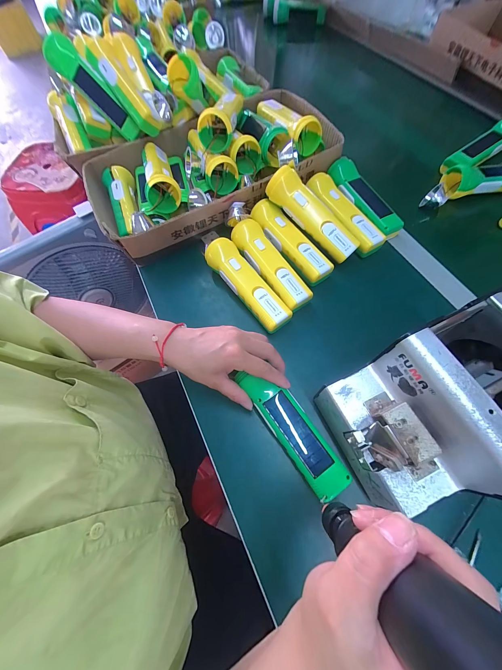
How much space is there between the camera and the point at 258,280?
0.360 meters

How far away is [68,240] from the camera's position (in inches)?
23.46

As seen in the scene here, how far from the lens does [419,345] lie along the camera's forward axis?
0.626 feet

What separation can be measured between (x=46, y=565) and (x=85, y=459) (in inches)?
2.58

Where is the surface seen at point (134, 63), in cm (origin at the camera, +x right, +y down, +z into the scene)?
(-21.3, -49.7, 45.2)

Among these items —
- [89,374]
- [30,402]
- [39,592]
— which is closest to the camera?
[39,592]

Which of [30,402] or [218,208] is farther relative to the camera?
[218,208]

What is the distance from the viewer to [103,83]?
0.417 m

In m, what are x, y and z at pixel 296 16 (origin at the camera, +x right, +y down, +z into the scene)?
(0.146, -1.019, 0.791)

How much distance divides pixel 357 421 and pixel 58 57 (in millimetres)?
704

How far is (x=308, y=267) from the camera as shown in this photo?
0.367 metres

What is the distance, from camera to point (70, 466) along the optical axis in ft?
0.632

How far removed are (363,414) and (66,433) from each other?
260 millimetres

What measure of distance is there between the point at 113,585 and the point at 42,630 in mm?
47

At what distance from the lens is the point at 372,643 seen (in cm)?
10.9

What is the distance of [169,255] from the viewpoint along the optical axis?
1.392ft

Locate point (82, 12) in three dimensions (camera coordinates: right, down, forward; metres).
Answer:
(-0.441, -0.841, 0.644)

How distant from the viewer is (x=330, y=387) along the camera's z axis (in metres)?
0.247

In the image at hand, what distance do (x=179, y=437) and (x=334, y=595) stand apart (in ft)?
1.412

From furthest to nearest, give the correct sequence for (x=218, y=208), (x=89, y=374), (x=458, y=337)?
(x=218, y=208) > (x=89, y=374) > (x=458, y=337)

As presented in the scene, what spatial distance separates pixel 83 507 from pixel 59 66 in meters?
0.654

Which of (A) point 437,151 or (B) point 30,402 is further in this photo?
(A) point 437,151

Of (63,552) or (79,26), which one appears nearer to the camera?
(63,552)
